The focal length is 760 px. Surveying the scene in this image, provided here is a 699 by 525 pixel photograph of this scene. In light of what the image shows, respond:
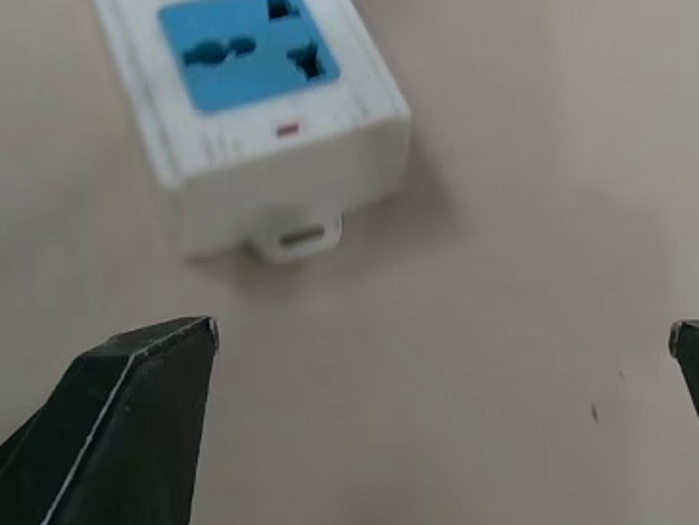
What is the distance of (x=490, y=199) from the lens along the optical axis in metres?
0.198

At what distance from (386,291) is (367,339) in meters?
0.014

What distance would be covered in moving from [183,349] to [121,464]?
2.3 cm

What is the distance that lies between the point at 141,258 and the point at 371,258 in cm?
5.5

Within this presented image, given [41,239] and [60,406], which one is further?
[41,239]

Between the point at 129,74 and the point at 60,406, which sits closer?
the point at 60,406

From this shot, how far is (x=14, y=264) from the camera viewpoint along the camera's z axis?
17.9 centimetres

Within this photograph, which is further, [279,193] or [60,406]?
[279,193]

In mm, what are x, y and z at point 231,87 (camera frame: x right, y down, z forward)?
(-26, -38, 167)

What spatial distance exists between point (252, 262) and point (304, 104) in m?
0.041

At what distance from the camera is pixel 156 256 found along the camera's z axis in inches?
7.18

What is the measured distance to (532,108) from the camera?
8.44 inches

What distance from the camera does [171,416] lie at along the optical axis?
0.276 feet

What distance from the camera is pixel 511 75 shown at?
0.720 ft

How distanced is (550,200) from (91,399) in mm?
152

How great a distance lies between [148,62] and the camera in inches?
6.67

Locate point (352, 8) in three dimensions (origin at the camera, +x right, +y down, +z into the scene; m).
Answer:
(0.001, -0.061, 0.181)

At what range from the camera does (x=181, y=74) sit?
168 mm

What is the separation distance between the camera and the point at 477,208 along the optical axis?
195 millimetres

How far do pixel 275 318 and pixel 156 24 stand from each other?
0.073 metres

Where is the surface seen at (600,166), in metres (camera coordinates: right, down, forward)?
(0.069, -0.027, 0.206)
